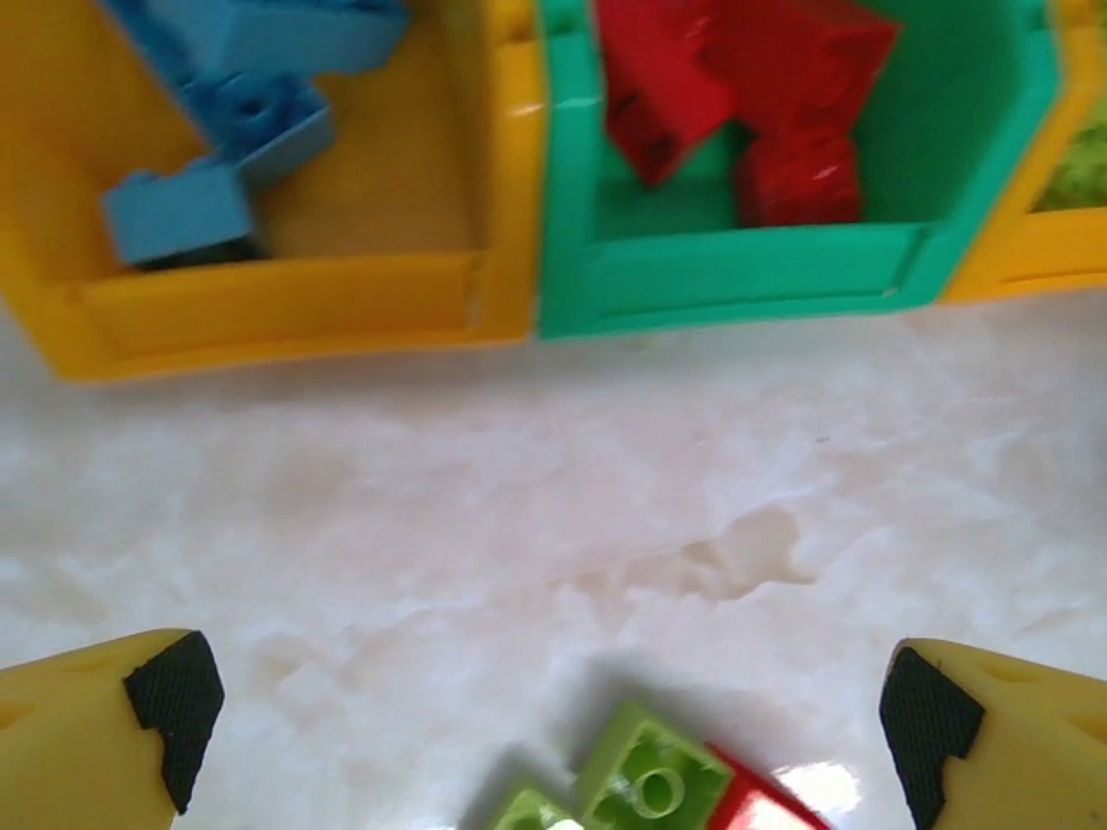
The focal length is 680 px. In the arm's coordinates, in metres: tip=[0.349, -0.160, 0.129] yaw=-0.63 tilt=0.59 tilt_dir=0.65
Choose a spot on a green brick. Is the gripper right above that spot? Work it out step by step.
Green brick: at (649, 787)
Spot straight below the gripper: (475, 571)
Error right in the image ≈ 0.048 m
Error up in the image ≈ -0.059 m
Image right, in the arm's axes = (cos(yaw), sin(yaw)) = (cos(-0.63), sin(-0.63)) = (0.808, -0.589)
Image up, in the arm's axes = (-sin(yaw), cos(yaw)) = (0.589, 0.808)
Move = error right * image right + error up * image up = 0.048 * (0.808, -0.589) + (-0.059) * (0.589, 0.808) = (0.004, -0.076) m
Target = tip + move = (0.349, -0.160) + (0.004, -0.076) = (0.353, -0.236) m
Length of the move = sqrt(0.004^2 + (-0.076)^2) = 0.076 m
Lined up (within 0.02 m)? 0.076 >= 0.02, so no
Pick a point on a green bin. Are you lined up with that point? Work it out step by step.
Green bin: at (744, 277)
Spot straight below the gripper: (475, 571)
Error right in the image ≈ 0.067 m
Error up in the image ≈ 0.082 m
Image right, in the arm's axes = (cos(yaw), sin(yaw)) = (cos(-0.63), sin(-0.63)) = (0.808, -0.589)
Image up, in the arm's axes = (-sin(yaw), cos(yaw)) = (0.589, 0.808)
Move = error right * image right + error up * image up = 0.067 * (0.808, -0.589) + 0.082 * (0.589, 0.808) = (0.102, 0.027) m
Target = tip + move = (0.349, -0.160) + (0.102, 0.027) = (0.451, -0.133) m
Length of the move = sqrt(0.102^2 + 0.027^2) = 0.106 m
Lined up (within 0.02 m)? 0.106 >= 0.02, so no
